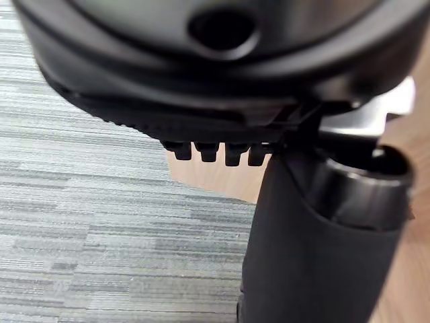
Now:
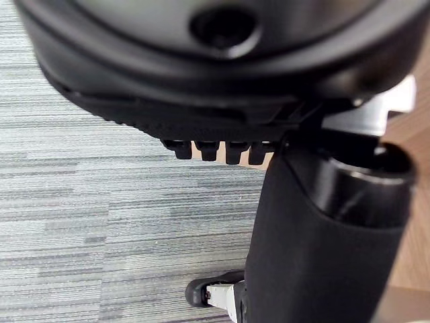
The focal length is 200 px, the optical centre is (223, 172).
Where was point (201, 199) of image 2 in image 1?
[192, 233]
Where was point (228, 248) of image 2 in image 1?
[216, 298]
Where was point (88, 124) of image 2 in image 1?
[89, 141]
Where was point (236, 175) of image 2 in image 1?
[235, 211]
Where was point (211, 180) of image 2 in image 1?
[206, 212]
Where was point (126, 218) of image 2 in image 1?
[105, 245]
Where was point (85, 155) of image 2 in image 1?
[78, 171]
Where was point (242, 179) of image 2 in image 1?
[241, 215]
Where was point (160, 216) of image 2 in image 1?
[143, 247]
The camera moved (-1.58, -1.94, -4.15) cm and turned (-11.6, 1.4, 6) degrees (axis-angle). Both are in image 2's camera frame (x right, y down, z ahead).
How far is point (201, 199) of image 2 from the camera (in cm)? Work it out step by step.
Match in image 1: (192, 233)
Lens distortion: small
Corrected for the turn = (192, 233) rotated by (11.6, -1.4, -6) degrees = (193, 194)
Parallax in x = 193 - 201 = -8 px, too small to triangulate
Estimated depth ~ 53.6 cm
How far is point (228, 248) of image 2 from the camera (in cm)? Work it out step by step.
Match in image 1: (216, 298)
Lens distortion: small
Corrected for the turn = (216, 298) rotated by (11.6, -1.4, -6) degrees = (222, 248)
Parallax in x = 222 - 228 = -6 px, too small to triangulate
Estimated depth ~ 50.6 cm
